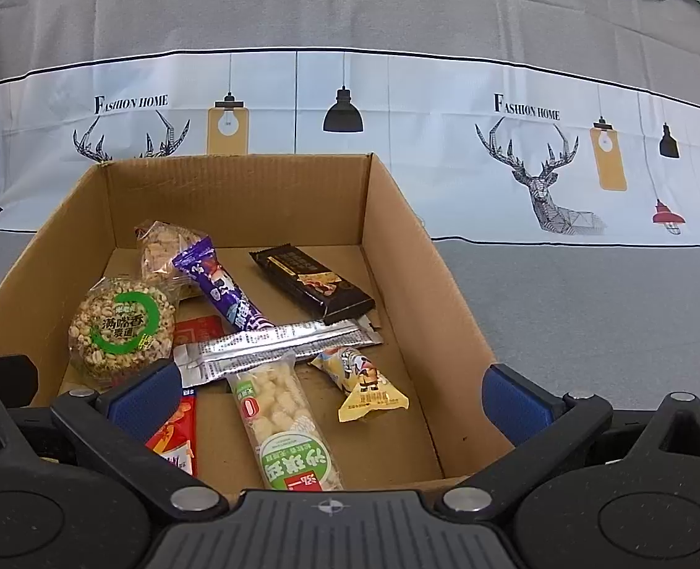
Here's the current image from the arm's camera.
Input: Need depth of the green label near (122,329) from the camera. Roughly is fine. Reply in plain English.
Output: The depth of the green label near (122,329) is 306 mm.
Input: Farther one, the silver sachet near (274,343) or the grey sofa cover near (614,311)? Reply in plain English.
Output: Of the silver sachet near (274,343) and the grey sofa cover near (614,311), the more distant from the viewpoint is the grey sofa cover.
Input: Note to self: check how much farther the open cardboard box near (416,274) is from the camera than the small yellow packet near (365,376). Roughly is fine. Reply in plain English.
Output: The extra depth of the open cardboard box near (416,274) over the small yellow packet near (365,376) is 57 mm.
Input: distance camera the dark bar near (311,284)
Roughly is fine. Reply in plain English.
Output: The distance between the lens and the dark bar near (311,284) is 396 mm.
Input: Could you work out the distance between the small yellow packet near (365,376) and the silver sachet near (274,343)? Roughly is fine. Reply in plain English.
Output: Between the small yellow packet near (365,376) and the silver sachet near (274,343), the distance is 96 mm.
